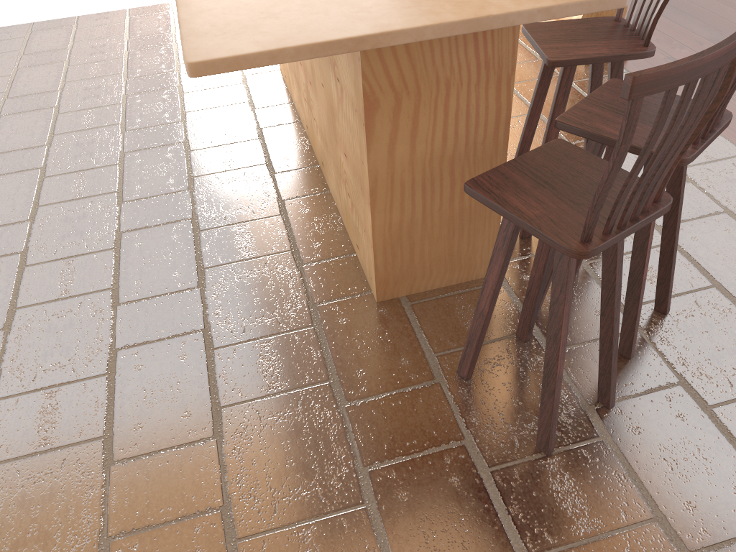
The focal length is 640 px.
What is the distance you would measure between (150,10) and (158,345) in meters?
4.22

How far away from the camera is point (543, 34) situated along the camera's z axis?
8.39 feet

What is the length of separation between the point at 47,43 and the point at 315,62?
3.45 meters

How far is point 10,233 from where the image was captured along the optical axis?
127 inches

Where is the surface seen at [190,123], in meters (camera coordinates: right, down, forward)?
(-1.11, -0.96, 4.00)

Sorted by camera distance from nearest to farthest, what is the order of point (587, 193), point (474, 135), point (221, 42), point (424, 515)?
point (221, 42) < point (587, 193) < point (424, 515) < point (474, 135)

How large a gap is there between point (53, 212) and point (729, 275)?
10.7 feet

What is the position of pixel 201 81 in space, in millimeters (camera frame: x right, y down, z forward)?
(-1167, -1363, 4469)

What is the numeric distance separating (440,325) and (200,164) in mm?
1826

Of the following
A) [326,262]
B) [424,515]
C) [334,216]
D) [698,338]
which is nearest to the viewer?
[424,515]

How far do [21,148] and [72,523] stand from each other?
2709 millimetres

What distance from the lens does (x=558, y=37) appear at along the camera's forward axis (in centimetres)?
253

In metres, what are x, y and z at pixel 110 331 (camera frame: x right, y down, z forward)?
(-1.07, 0.23, 2.64)

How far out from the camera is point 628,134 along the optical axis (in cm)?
129

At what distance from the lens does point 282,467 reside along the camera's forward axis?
6.94 ft

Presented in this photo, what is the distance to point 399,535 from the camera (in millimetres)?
1917

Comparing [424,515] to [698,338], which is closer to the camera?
[424,515]

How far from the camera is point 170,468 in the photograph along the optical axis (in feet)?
7.00

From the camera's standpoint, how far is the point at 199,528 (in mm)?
1970

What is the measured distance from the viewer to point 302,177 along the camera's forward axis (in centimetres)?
345

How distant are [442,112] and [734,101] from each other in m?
2.57

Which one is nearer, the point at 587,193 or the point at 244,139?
the point at 587,193
